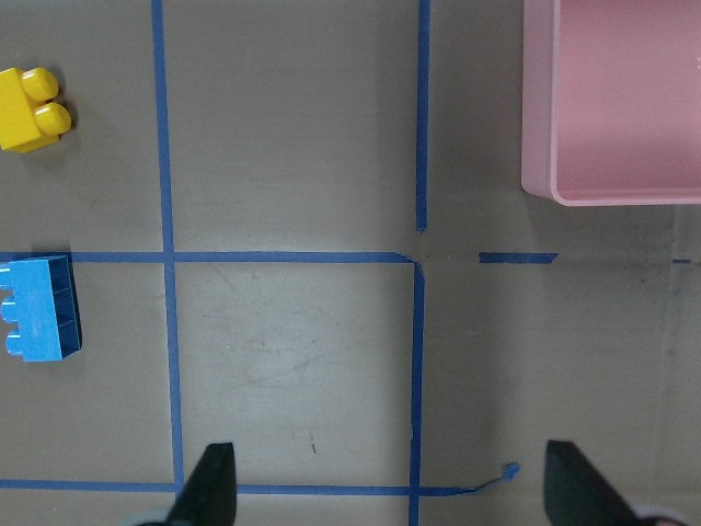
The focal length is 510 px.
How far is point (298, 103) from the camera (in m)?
0.463
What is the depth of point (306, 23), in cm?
45.3
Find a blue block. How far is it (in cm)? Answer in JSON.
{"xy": [39, 306], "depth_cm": 46.0}
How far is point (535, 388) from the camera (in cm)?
49.8
